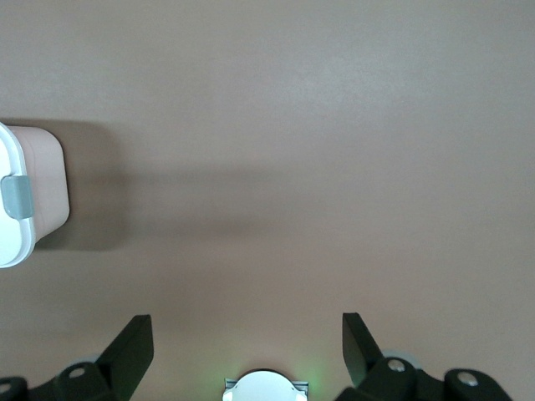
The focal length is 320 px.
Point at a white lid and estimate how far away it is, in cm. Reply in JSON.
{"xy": [17, 231], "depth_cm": 47.0}
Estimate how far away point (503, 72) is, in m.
0.54
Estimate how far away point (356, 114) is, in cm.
56.6
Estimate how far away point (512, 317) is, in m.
0.65
